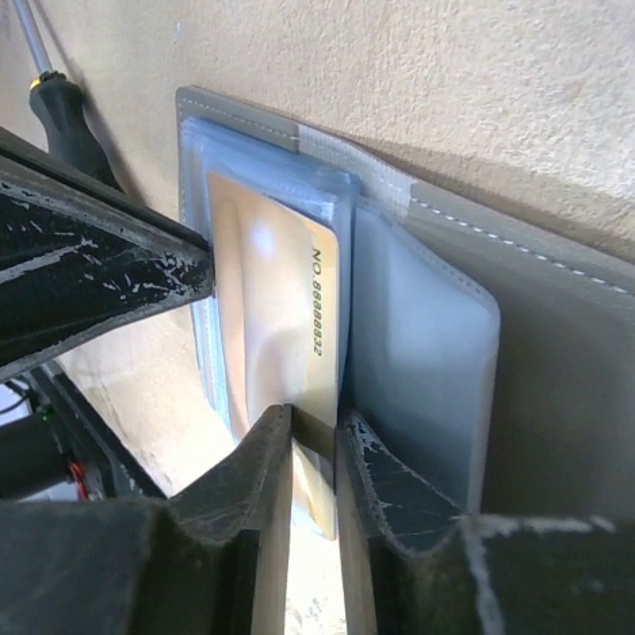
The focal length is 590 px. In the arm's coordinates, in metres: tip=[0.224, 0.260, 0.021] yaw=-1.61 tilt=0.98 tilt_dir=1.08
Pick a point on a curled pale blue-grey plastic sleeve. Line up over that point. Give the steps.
Curled pale blue-grey plastic sleeve: at (290, 178)
Spot straight below the gripper: (341, 411)
Offset right in the picture ≈ -0.005 m
Offset up in the picture ≈ 0.061 m
Picture right, in the arm's axes = (cos(yaw), sin(yaw)) = (cos(-1.61), sin(-1.61)) = (-0.039, -0.999)
Picture up, in the arm's axes = (-sin(yaw), cos(yaw)) = (0.999, -0.039)
Move = offset right × picture right + offset up × picture up = -0.005 × (-0.039, -0.999) + 0.061 × (0.999, -0.039) = (0.061, 0.003) m
New position = tip + move = (0.224, 0.260) + (0.061, 0.003) = (0.285, 0.263) m
Distance to move = √(0.061² + 0.003²) = 0.061 m
Lined up already (within 0.02 m)? 0.061 ≥ 0.02, so no
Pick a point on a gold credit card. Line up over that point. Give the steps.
Gold credit card: at (275, 249)
Spot straight below the gripper: (341, 411)
Offset right in the picture ≈ -0.008 m
Offset up in the picture ≈ 0.045 m
Picture right, in the arm's axes = (cos(yaw), sin(yaw)) = (cos(-1.61), sin(-1.61)) = (-0.039, -0.999)
Picture up, in the arm's axes = (-sin(yaw), cos(yaw)) = (0.999, -0.039)
Move = offset right × picture right + offset up × picture up = -0.008 × (-0.039, -0.999) + 0.045 × (0.999, -0.039) = (0.045, 0.006) m
New position = tip + move = (0.224, 0.260) + (0.045, 0.006) = (0.269, 0.266) m
Distance to move = √(0.045² + 0.006²) = 0.045 m
Lined up already (within 0.02 m)? 0.045 ≥ 0.02, so no
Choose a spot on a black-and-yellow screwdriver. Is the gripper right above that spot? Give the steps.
Black-and-yellow screwdriver: at (56, 94)
Spot straight below the gripper: (341, 411)
Offset right in the picture ≈ -0.160 m
Offset up in the picture ≈ 0.069 m
Picture right, in the arm's axes = (cos(yaw), sin(yaw)) = (cos(-1.61), sin(-1.61)) = (-0.039, -0.999)
Picture up, in the arm's axes = (-sin(yaw), cos(yaw)) = (0.999, -0.039)
Move = offset right × picture right + offset up × picture up = -0.160 × (-0.039, -0.999) + 0.069 × (0.999, -0.039) = (0.075, 0.157) m
New position = tip + move = (0.224, 0.260) + (0.075, 0.157) = (0.299, 0.417) m
Distance to move = √(0.075² + 0.157²) = 0.174 m
Lined up (within 0.02 m)? 0.174 ≥ 0.02, so no
